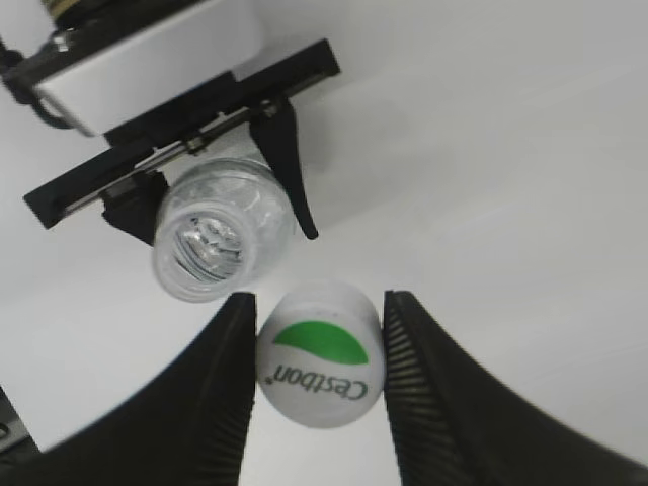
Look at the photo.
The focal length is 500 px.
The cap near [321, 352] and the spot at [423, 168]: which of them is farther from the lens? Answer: spot at [423, 168]
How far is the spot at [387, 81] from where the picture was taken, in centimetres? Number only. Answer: 31.1
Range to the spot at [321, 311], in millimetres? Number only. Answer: 111
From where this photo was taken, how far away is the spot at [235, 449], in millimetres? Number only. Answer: 94
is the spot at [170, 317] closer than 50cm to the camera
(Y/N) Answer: Y
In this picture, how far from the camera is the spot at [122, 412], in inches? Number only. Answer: 2.8
